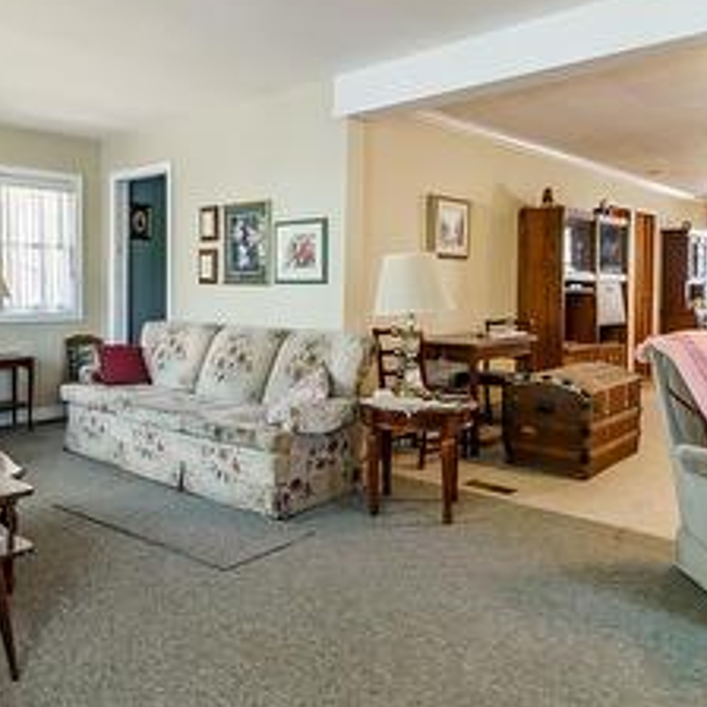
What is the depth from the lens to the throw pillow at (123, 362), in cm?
517.6
